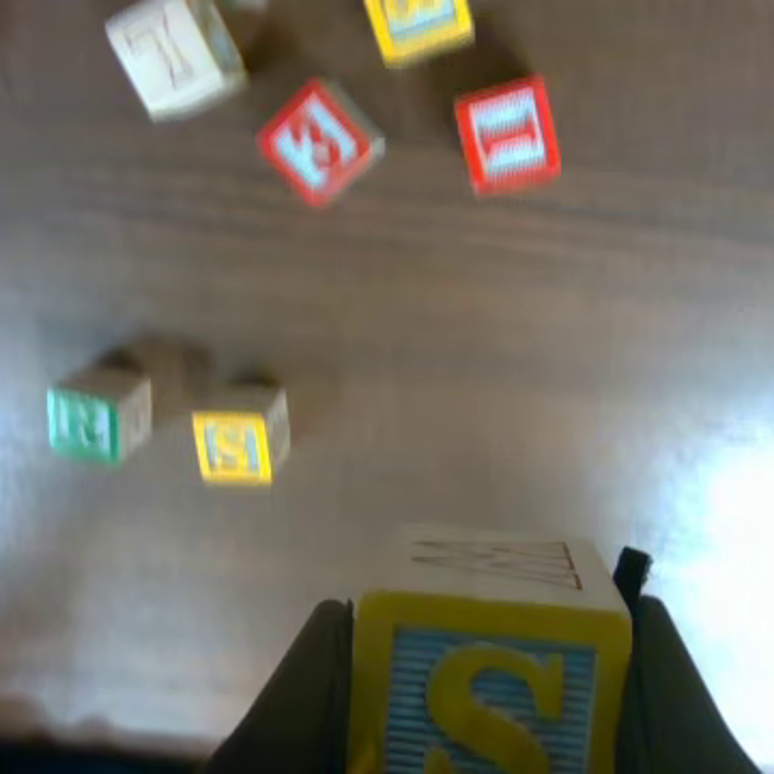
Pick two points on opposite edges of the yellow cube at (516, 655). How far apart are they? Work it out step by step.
Physical size ≈ 2.8 cm
Edges: (356, 646), (628, 662)
Size in the image = √((628 − 356)² + (662 − 646)²) = 272 px
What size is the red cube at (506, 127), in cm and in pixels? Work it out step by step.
Physical size ≈ 3.3 cm
Edges: (497, 89), (520, 187)
Size in the image = √((520 − 497)² + (187 − 89)²) = 101 px
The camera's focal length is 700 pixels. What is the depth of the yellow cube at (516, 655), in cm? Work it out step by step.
Depth = focal length × physical size / size in the image = 700 × 2.8 / 272 = 7.2 cm
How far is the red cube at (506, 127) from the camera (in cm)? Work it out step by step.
Depth = focal length × physical size / size in the image = 700 × 3.3 / 101 = 22.9 cm
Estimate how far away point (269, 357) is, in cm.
30.6
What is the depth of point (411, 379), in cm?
30.5
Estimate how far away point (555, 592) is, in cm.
7.7
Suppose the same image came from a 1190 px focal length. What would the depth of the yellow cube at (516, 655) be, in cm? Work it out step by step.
Depth = focal length × physical size / size in the image = 1190 × 2.8 / 272 = 12.2 cm
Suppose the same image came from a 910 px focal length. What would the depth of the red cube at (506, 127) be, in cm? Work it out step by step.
Depth = focal length × physical size / size in the image = 910 × 3.3 / 101 = 29.7 cm
